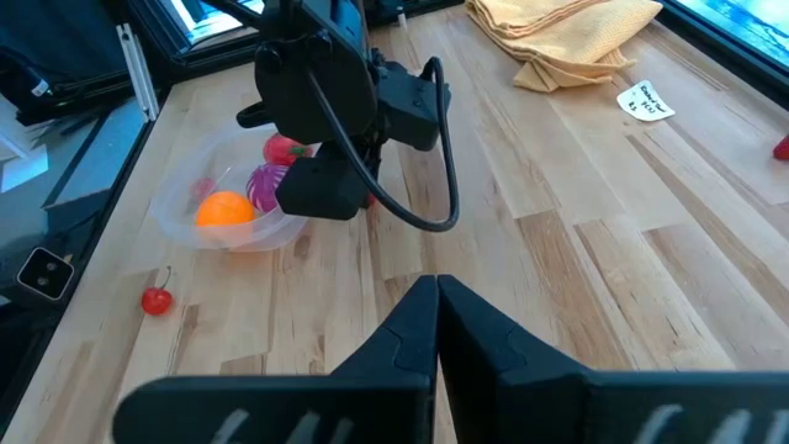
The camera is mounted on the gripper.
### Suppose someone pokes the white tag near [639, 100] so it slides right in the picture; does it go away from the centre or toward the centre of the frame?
away from the centre

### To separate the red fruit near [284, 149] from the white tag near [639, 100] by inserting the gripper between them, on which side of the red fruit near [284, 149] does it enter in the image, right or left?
right

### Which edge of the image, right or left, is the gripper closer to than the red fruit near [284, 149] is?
right

